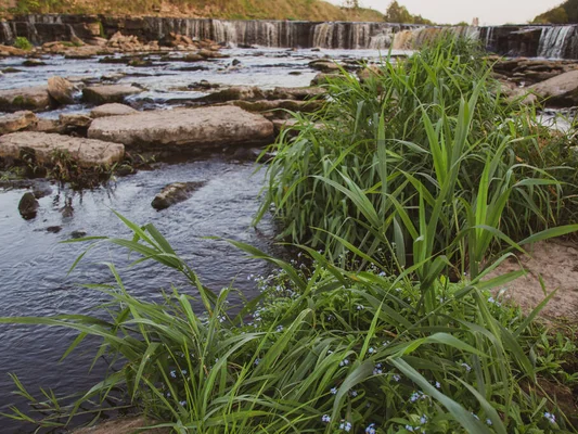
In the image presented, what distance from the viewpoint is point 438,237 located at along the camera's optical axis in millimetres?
2733

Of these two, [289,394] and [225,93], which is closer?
[289,394]

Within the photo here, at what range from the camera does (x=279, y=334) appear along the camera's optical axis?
5.59ft

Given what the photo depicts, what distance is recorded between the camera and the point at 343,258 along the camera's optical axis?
7.08 feet

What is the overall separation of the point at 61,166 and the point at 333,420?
422 centimetres

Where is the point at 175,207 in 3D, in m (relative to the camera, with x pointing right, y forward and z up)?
(-0.96, 4.00, 0.08)

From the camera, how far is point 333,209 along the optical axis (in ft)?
9.56

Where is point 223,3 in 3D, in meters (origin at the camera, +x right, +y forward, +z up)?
(-5.65, 41.32, 18.51)

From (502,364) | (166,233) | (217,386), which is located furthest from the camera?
(166,233)

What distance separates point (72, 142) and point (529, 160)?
437 centimetres

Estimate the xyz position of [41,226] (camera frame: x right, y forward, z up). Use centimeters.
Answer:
(-189, 366, -7)

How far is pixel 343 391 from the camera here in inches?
48.3

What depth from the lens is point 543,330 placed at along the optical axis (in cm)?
184

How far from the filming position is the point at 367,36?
24326 millimetres

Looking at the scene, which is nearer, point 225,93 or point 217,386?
point 217,386

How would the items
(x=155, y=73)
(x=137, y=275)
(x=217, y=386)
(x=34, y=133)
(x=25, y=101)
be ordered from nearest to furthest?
(x=217, y=386)
(x=137, y=275)
(x=34, y=133)
(x=25, y=101)
(x=155, y=73)

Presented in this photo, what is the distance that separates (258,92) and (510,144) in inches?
235

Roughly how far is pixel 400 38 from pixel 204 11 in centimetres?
2349

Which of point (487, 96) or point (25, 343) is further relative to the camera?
point (487, 96)

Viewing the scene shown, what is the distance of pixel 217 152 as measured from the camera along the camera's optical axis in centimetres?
558

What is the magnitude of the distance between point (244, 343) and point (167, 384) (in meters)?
0.28

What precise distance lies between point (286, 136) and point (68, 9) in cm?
3270

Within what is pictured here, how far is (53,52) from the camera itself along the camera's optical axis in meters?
20.5
